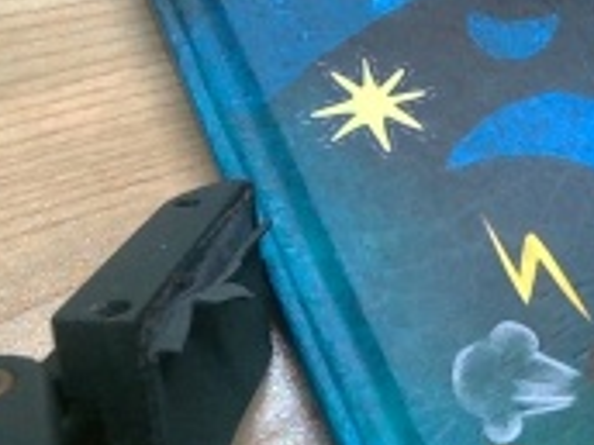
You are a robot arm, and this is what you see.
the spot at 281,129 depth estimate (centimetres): 11.7
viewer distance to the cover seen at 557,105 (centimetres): 12.0
